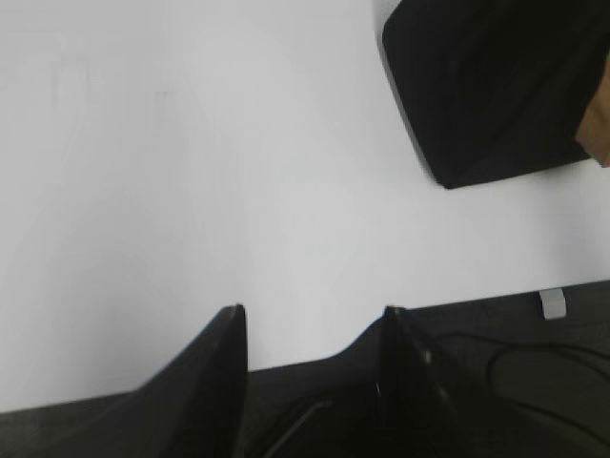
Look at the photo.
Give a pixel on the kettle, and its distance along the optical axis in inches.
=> The camera can't see the kettle from here.
Which has more distance from the camera: the spot at (263, 52) or the spot at (199, 401)? Answer in a sentence.
=> Out of the spot at (199, 401) and the spot at (263, 52), the one further from the camera is the spot at (263, 52).
In this picture, how far from the camera is the spot at (208, 201)? Answer in a sentence.
=> From the viewpoint of this photo, the spot at (208, 201) is 13.4 inches away.
Can you tell how far the white table at (191, 191) is from the camera? Answer in a sentence.
=> The camera is separated from the white table at (191, 191) by 13.5 inches.
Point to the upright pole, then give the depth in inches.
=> There isn't an upright pole in this view.
